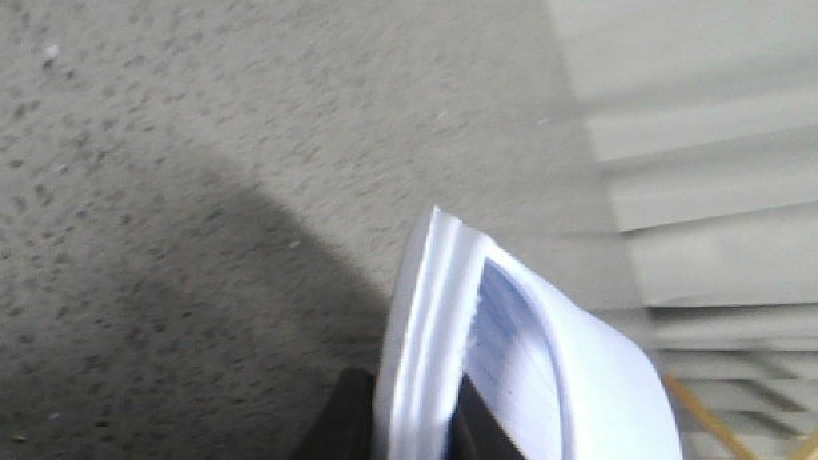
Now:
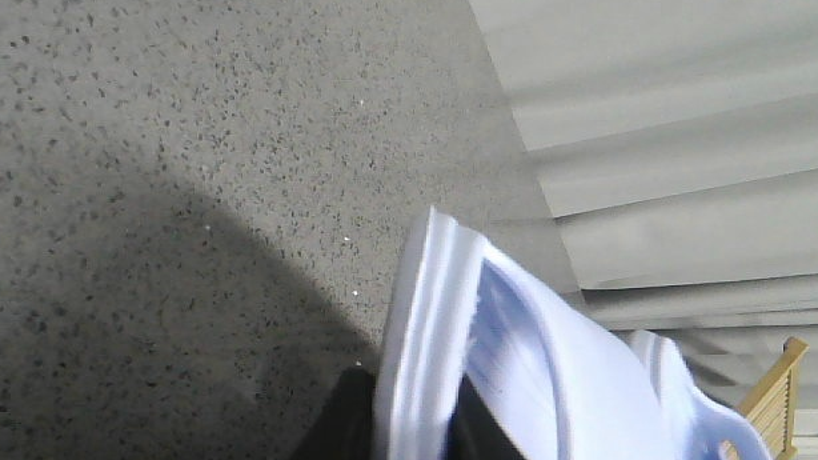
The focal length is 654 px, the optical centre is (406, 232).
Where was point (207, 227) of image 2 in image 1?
[293, 244]
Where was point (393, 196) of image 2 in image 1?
[468, 210]
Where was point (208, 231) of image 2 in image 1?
[294, 248]
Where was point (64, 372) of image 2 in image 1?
[161, 388]
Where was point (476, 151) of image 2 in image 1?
[549, 162]
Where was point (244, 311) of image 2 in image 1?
[325, 327]
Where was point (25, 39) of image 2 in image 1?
[139, 58]
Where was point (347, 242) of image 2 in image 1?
hidden
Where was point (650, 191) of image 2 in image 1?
[727, 208]
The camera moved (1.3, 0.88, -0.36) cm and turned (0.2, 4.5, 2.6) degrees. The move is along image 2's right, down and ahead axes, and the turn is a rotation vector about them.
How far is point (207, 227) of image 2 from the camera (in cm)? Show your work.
Same point in image 1: (293, 244)
Lens distortion: small
Without the rotation = (293, 244) rotated by (-0.2, -4.5, -2.6) degrees = (240, 253)
Parallax in x = 240 - 207 = 33 px
Pixels from centre = 240 - 406 = -166 px
Depth = (focal length * move right - pixels from centre * move ahead) / parallax = (654 * 1.3 - (-166) * (-0.36)) / 33 = (850.2 - 59.76) / 33 = 790.44 / 33 = 24.0 cm
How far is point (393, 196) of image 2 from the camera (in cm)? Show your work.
Same point in image 1: (468, 210)
Lens distortion: small
Without the rotation = (468, 210) rotated by (-0.2, -4.5, -2.6) degrees = (415, 211)
Parallax in x = 415 - 393 = 22 px
Pixels from centre = 415 - 406 = 9 px
Depth = (focal length * move right - pixels from centre * move ahead) / parallax = (654 * 1.3 - 9 * (-0.36)) / 22 = (850.2 - (-3.24)) / 22 = 853.44 / 22 = 38.8 cm
